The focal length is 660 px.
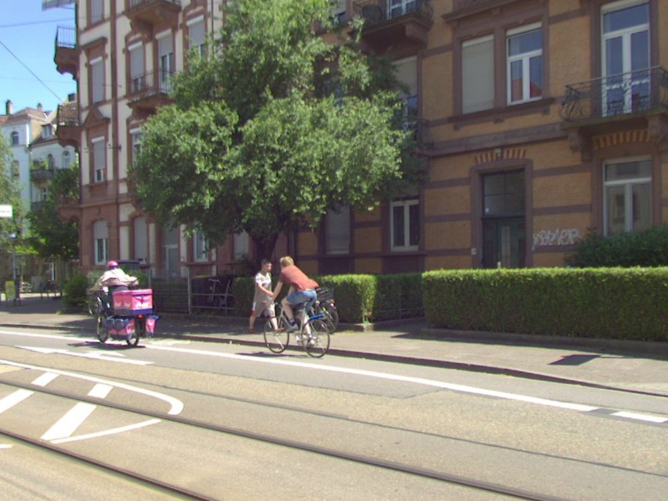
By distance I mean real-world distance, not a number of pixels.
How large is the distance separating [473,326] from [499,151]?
6958 millimetres

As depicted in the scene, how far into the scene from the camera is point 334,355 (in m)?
11.1

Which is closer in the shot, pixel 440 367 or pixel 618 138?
pixel 440 367

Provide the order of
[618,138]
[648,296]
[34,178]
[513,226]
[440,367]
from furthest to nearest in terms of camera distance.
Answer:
1. [34,178]
2. [513,226]
3. [618,138]
4. [648,296]
5. [440,367]

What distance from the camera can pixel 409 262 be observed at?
19.9 m

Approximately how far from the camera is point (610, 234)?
15.4m

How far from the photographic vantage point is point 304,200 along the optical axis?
1485 centimetres

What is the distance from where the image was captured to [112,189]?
29.4 m

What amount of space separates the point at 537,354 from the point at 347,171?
263 inches

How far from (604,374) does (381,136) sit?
8542 millimetres

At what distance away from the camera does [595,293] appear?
11.1 metres

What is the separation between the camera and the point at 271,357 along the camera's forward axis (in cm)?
1087

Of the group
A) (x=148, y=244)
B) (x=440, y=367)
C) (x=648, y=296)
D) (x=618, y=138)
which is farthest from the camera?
(x=148, y=244)

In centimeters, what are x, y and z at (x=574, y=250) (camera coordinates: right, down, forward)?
(581, 0, 1658)

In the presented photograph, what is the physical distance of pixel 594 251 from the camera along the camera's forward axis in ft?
50.3

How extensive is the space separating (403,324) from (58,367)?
7436mm

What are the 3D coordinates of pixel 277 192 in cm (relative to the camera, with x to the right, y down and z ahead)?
(-128, -125, 1492)

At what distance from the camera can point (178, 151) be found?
1670 centimetres

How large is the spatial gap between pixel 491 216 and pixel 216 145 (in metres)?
7.69

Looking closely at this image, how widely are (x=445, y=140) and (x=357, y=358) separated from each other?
33.2 ft

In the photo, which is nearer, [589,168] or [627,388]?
[627,388]

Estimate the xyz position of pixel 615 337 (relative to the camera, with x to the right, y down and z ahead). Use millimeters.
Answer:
(4467, 1352, 10912)

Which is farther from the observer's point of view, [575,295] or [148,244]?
[148,244]
